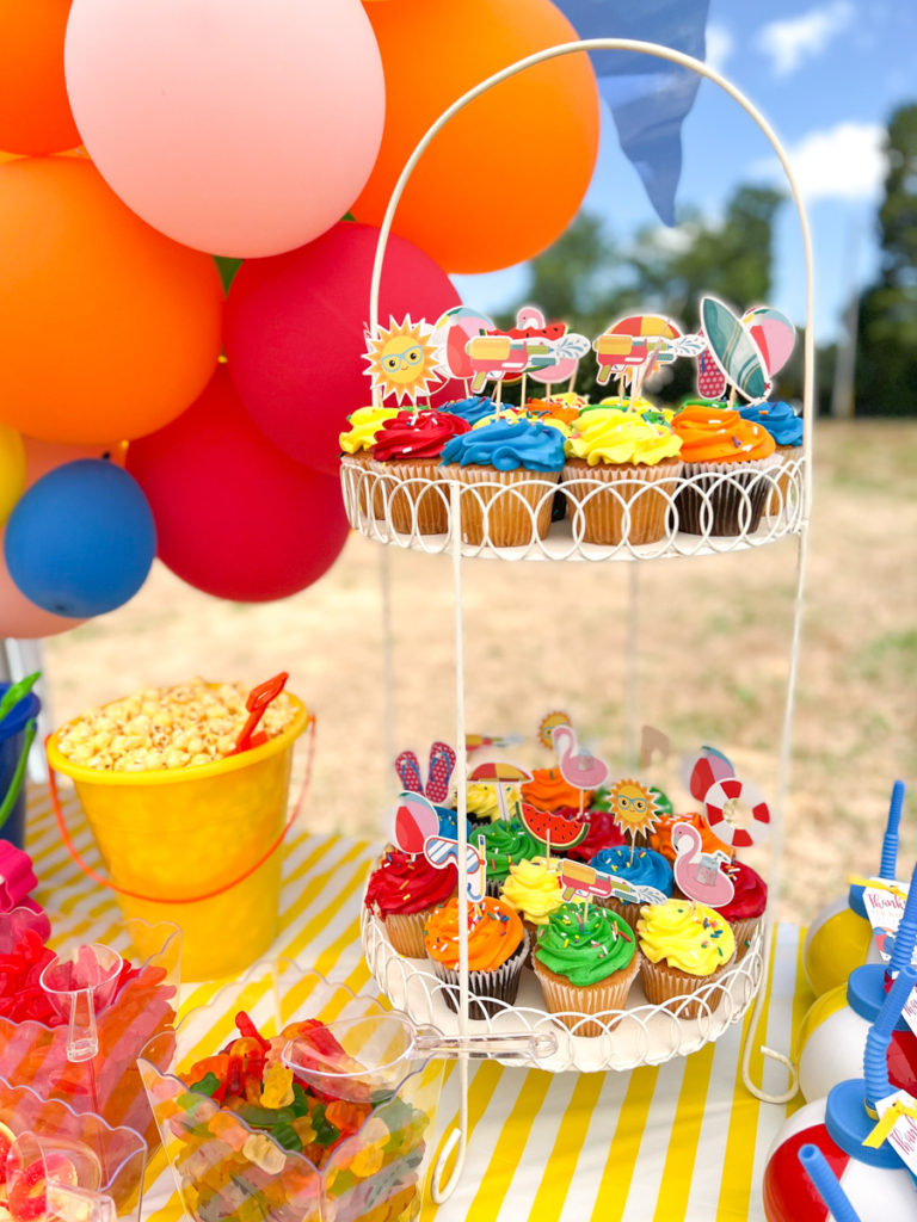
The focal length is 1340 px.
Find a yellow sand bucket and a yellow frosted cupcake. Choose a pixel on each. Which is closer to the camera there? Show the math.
Yellow sand bucket: at (195, 845), depth ≈ 93.2 cm
Yellow frosted cupcake: at (620, 476), depth ≈ 73.5 cm
Compare the depths: 73.5 < 93.2
Answer: yellow frosted cupcake
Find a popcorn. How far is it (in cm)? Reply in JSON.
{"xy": [167, 728], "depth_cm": 95.2}
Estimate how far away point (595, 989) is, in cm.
76.8
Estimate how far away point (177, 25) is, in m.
0.736
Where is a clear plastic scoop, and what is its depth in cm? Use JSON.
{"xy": [393, 1050], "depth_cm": 73.8}
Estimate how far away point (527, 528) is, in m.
0.736
